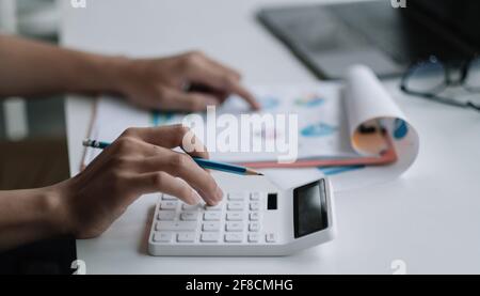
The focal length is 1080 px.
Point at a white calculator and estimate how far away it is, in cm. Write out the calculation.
Position in the image: (244, 223)
Endpoints: (150, 234), (332, 213)
Size in the image = sqrt((332 - 150)^2 + (234 - 213)^2) = 183 px
Real size ≈ 14.3 cm
Distance from the camera = focal length * real size / size in the image = 1080 * 14.3 / 183 = 84.4 cm
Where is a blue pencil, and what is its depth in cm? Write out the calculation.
Position in the image: (196, 159)
Endpoints: (83, 142), (262, 174)
Size in the image = sqrt((262 - 83)^2 + (174 - 142)^2) = 182 px
Real size ≈ 14.9 cm
Distance from the camera = focal length * real size / size in the image = 1080 * 14.9 / 182 = 88.4 cm
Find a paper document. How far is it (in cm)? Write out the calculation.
Position in the image: (315, 130)
Endpoints: (94, 121), (414, 130)
Size in the image = sqrt((414 - 94)^2 + (130 - 121)^2) = 320 px
Real size ≈ 30.1 cm
Distance from the camera = focal length * real size / size in the image = 1080 * 30.1 / 320 = 101.6 cm
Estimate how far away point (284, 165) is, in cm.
95.2
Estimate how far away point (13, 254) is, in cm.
85.4
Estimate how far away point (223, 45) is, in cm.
125.1
